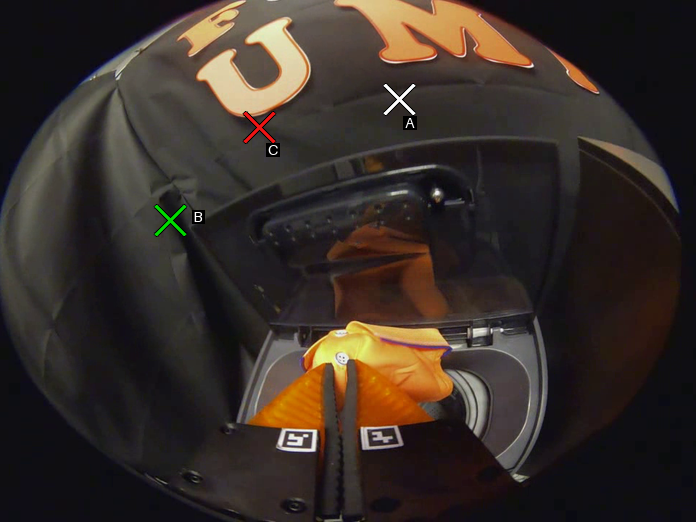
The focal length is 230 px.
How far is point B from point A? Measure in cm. 69.7 cm
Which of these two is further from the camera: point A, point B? point B
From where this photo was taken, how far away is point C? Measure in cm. 48.2 cm
